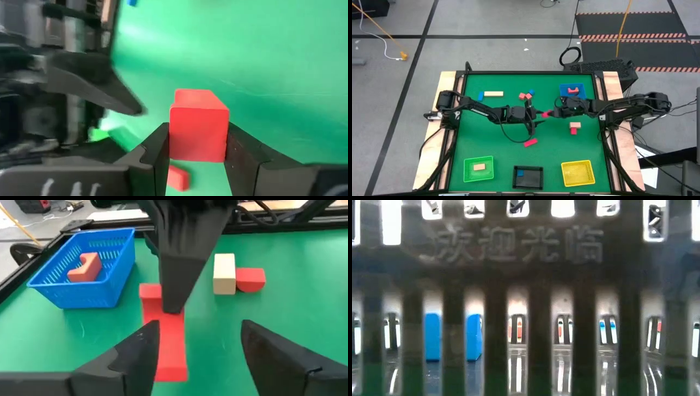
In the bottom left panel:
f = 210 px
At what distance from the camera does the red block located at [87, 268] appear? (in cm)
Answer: 32.6
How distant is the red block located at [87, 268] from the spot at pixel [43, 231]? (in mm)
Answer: 3018
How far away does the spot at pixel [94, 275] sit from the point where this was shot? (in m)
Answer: 0.345
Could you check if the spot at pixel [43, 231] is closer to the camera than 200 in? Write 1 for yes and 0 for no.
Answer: 1
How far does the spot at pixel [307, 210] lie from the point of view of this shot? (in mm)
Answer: 364
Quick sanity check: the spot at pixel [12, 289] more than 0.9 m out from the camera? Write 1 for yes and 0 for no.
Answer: 0
